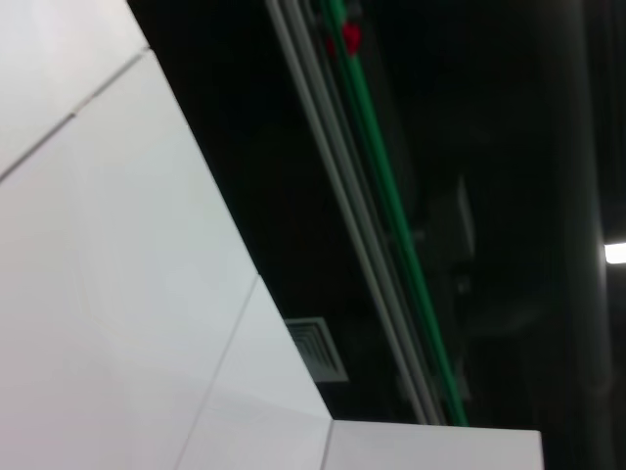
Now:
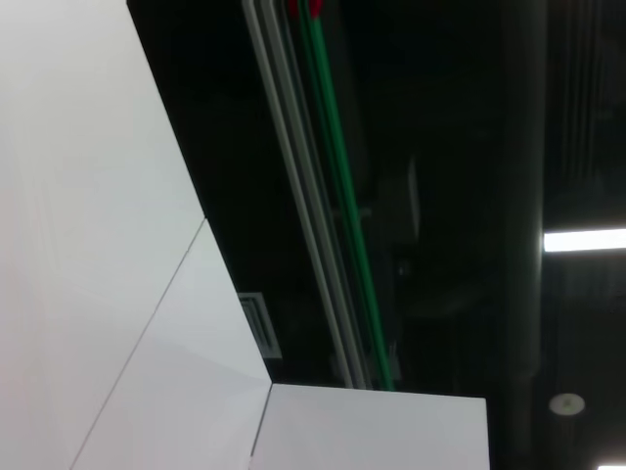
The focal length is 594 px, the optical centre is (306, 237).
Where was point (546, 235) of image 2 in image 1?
[607, 247]
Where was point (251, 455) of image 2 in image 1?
out of view
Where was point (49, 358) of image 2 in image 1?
[132, 424]
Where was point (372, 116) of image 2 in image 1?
[418, 141]
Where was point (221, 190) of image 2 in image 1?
[277, 223]
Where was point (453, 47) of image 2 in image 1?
[493, 69]
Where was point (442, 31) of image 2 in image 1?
[481, 55]
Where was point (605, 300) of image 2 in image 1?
out of view
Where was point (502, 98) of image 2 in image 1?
[548, 114]
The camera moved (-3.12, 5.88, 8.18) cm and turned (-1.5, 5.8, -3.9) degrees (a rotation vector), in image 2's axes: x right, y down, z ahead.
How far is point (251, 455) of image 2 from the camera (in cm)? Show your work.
Match in image 1: out of view, so can't triangulate
Depth by eye ≈ 97.0 cm
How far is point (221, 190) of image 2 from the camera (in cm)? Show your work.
Match in image 1: (277, 223)
Lens distortion: small
With the camera's turn undone = (277, 223) rotated by (1.5, -5.8, 3.9) degrees = (218, 203)
Disparity in y = 203 - 190 = 13 px
Pixels from centre = 203 - 237 = -34 px
Depth = (focal length · move down - pixels from centre · move ahead) / disparity = (594 · 5.88 - (-34) · 8.18) / 13 = (3492.72 - (-278.12)) / 13 = 3770.84 / 13 = 290.1 cm
